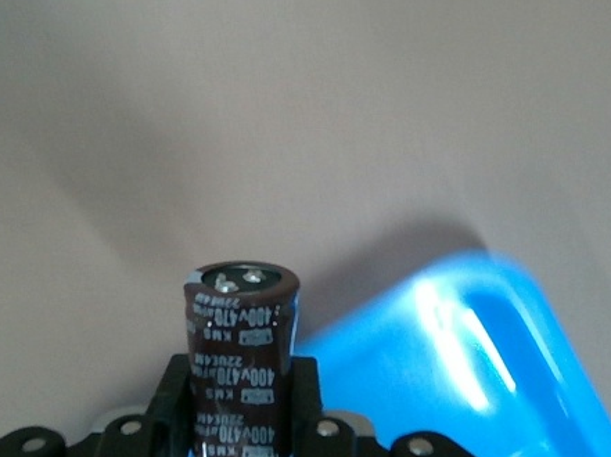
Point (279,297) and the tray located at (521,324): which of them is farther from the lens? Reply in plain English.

The tray located at (521,324).

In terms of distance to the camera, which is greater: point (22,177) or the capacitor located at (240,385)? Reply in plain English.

Point (22,177) is farther.

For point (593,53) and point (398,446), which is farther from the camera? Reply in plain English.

That would be point (593,53).

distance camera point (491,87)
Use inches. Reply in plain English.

Somewhere near 9.6 inches.

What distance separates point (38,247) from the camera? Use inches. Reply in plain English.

The camera is 9.2 inches from point (38,247).

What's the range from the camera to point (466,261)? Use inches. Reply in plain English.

About 10.3 inches from the camera.

